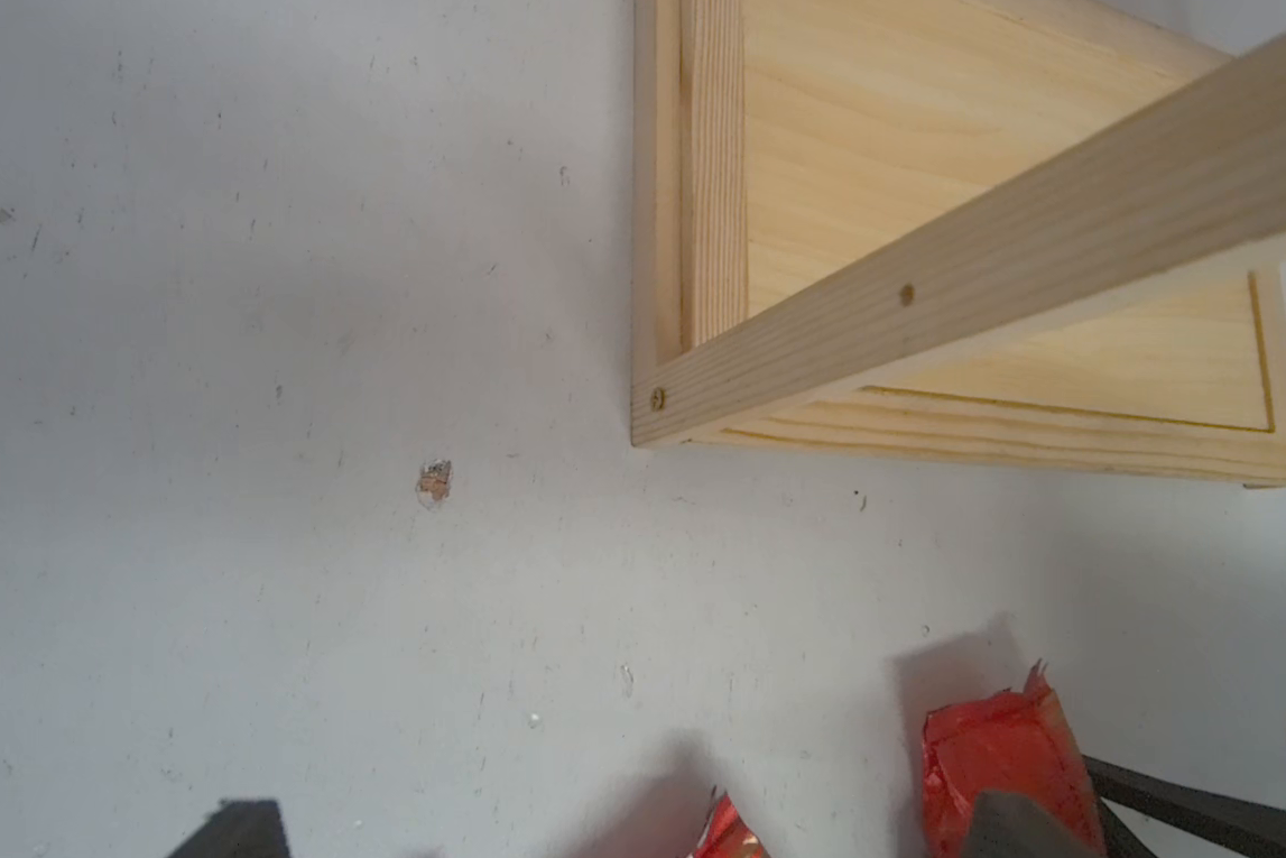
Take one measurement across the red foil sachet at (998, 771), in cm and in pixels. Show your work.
True size ≈ 5.0 cm
Edge pixels: (923, 782), (1082, 759)
Apparent size = √((1082 − 923)² + (782 − 759)²) = 161 px
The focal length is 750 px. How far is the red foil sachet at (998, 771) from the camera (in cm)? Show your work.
Distance = focal length × true size / apparent size = 750 × 5.0 / 161 = 23.3 cm
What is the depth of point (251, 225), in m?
0.199
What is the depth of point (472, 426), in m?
0.213
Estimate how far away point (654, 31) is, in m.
0.242
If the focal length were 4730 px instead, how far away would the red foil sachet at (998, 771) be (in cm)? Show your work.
Distance = focal length × true size / apparent size = 4730 × 5.0 / 161 = 146.9 cm
